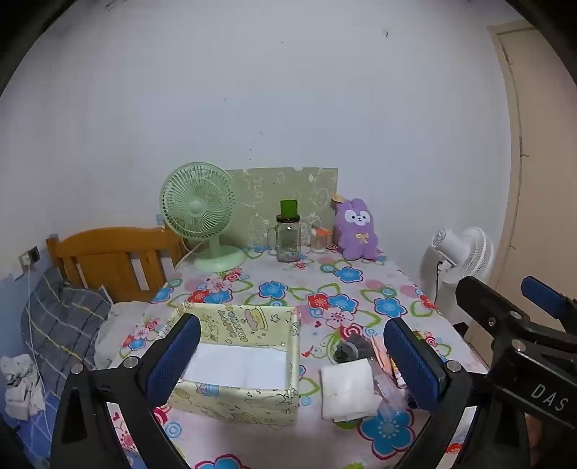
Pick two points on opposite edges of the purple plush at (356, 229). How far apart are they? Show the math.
Physical size ≈ 11.9 cm
Endpoints: (338, 233), (373, 227)
Size in the image = sqrt((373 - 338)^2 + (233 - 227)^2) = 36 px
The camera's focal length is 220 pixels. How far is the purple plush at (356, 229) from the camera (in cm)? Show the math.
Depth = focal length * physical size / size in the image = 220 * 11.9 / 36 = 72.7 cm
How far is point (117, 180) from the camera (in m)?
0.649
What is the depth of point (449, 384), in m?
0.054
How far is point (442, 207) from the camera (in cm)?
80.4
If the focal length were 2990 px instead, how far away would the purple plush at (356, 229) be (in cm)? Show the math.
Depth = focal length * physical size / size in the image = 2990 * 11.9 / 36 = 988.4 cm
